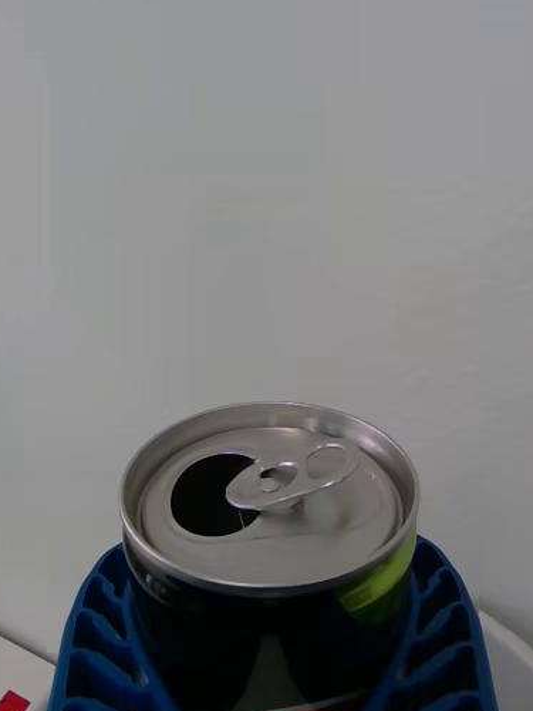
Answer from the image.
Q1. Is the point at (x=420, y=370) nearer to the point the photo was taken from than the point at (x=40, y=583)? Return a boolean.
A1. true

Q2. Tell me the distance from the viewpoint to the point at (x=50, y=305). Roughly is fine.
A2. 276 millimeters

Q3. The point at (x=250, y=14) vs the point at (x=505, y=622): is the first one nearer the camera? Return a boolean.
A3. true

Q4. What depth does the camera see the point at (x=361, y=158) at? Roughly is fine.
A4. 184 millimeters

Q5. how far is it the point at (x=250, y=14) to the point at (x=40, y=583)
Roughly is fine.
A5. 396 millimeters

